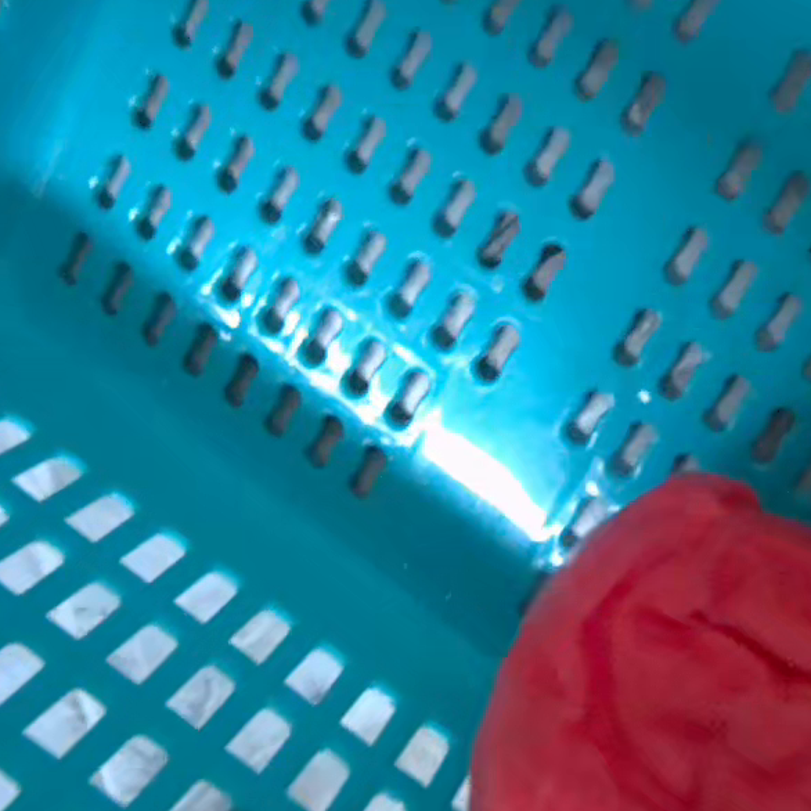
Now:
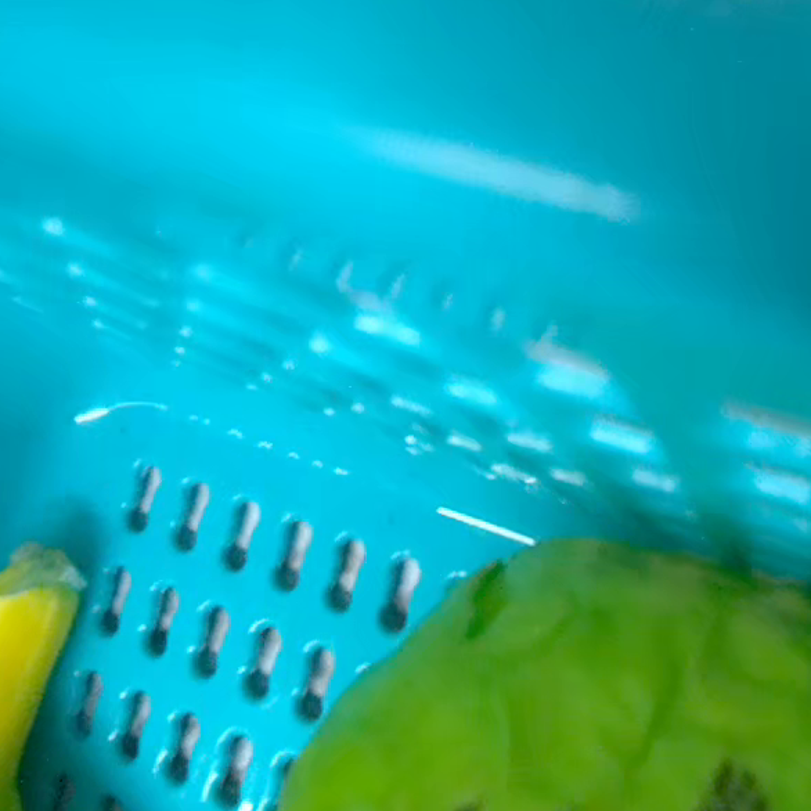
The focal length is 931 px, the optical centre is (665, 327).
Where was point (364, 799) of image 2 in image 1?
moved
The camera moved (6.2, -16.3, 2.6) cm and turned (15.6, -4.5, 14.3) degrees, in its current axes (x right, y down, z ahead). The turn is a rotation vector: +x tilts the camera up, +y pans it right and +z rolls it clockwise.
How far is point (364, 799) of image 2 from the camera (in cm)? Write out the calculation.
Same point in image 1: it moved, so can't triangulate
Depth by eye ≈ 6.6 cm
